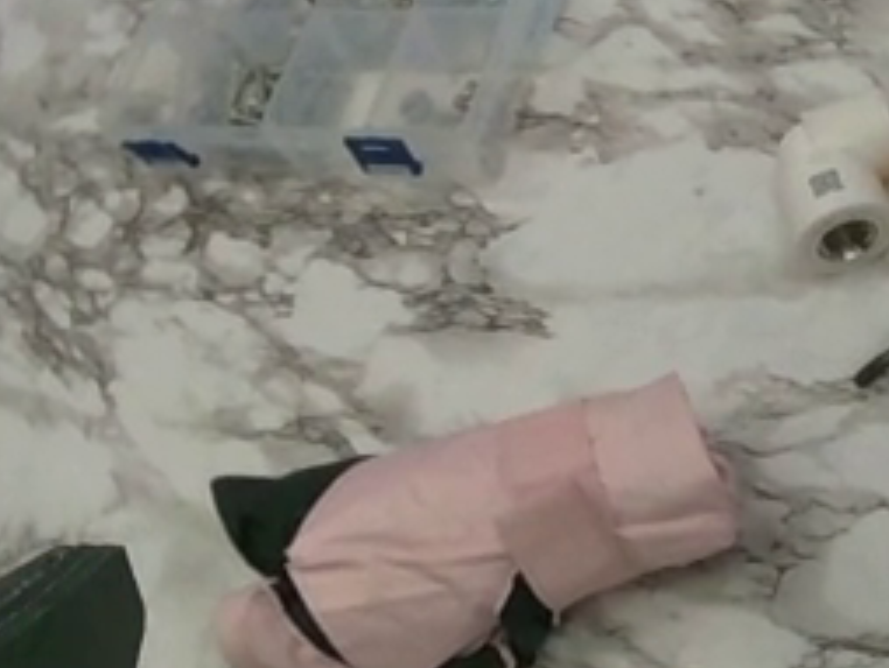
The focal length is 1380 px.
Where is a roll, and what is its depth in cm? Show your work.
Pixel: (834, 208)
Edges: (795, 131), (859, 260)
Size in the image = √((859 − 795)² + (260 − 131)²) = 144 px
Actual size ≈ 5.2 cm
Depth = focal length × actual size / size in the image = 1380 × 5.2 / 144 = 49.8 cm
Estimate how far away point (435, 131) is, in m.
0.560
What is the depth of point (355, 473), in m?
0.469
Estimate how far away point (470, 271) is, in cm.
56.4
